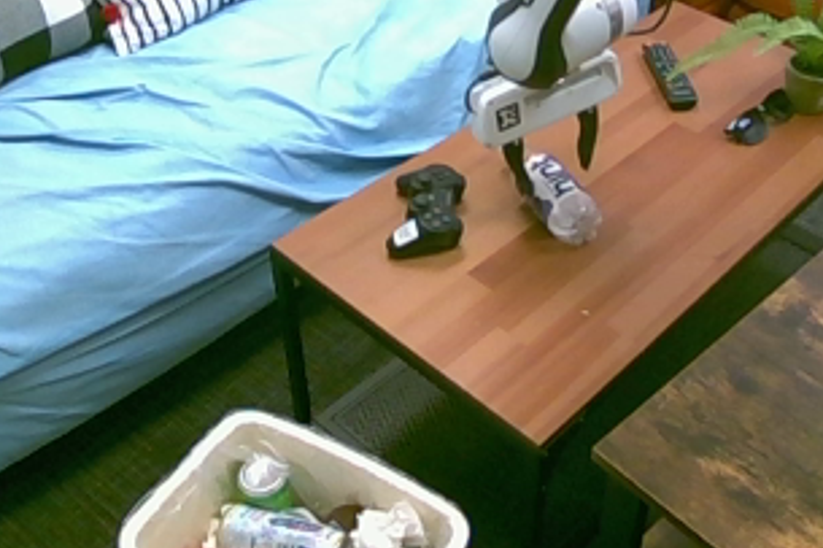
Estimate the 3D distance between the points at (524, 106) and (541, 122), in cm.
3.4
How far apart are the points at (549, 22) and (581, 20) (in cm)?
6.3
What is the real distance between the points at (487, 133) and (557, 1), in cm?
27.1
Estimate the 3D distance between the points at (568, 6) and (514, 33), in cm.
7.7
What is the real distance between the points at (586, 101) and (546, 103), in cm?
5.9
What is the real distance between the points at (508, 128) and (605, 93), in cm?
13.8
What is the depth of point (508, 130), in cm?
128.5
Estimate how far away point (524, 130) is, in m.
1.297
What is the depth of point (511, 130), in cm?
128.7
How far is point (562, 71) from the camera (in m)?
1.103
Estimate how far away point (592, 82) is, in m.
1.315
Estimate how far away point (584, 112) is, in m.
1.339
